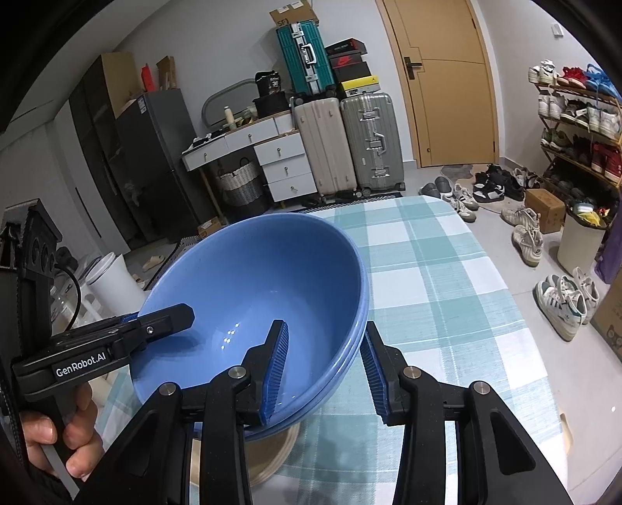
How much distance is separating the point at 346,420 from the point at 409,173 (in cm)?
243.9

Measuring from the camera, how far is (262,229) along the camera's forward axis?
21.0cm

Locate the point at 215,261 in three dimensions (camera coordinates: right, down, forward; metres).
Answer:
(-0.103, -0.006, 0.213)

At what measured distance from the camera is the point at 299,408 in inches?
3.31

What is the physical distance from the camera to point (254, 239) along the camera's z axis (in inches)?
8.43

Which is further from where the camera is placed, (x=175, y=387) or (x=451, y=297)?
(x=451, y=297)

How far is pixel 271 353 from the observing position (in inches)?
3.60

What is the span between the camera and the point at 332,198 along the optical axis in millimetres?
1983

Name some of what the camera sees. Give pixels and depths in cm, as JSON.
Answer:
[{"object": "table", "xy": [447, 291], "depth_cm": 33.6}, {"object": "beige plate", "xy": [272, 455], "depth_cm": 17.8}]

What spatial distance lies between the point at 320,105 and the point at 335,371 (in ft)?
6.099

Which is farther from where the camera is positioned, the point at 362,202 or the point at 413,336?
the point at 362,202

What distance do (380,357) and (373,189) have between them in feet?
6.424

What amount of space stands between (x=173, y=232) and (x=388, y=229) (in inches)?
102.38

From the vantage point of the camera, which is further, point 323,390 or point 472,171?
point 472,171

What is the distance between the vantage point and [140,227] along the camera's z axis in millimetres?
2380

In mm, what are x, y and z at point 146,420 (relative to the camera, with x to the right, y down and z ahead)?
(-57, 49, 48)

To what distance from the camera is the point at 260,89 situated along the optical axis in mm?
1471

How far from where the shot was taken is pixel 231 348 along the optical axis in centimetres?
19.4
